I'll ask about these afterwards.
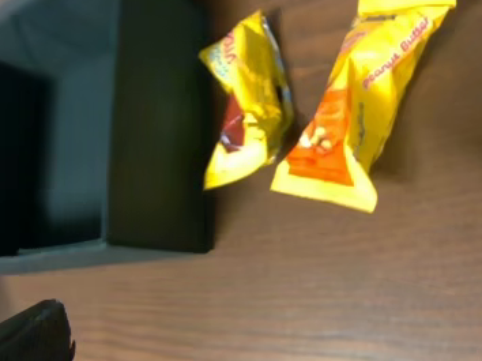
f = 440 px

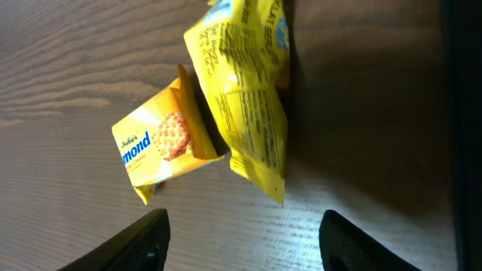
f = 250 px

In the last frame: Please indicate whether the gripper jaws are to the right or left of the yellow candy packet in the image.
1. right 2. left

1

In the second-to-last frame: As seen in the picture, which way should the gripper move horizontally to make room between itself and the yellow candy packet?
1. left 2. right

1

